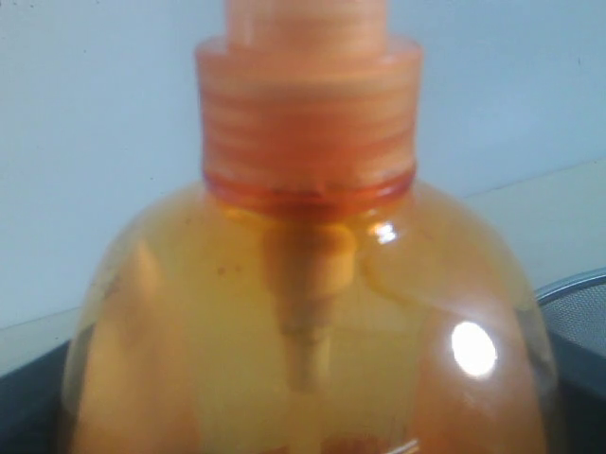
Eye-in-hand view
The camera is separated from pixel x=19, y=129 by 0.392 metres.
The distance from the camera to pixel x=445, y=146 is 0.430 metres.
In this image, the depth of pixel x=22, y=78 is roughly 0.373 metres.
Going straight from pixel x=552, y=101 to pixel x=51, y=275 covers 0.495 metres.
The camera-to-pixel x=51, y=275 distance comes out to 0.460 metres.
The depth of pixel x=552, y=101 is 0.416 metres.
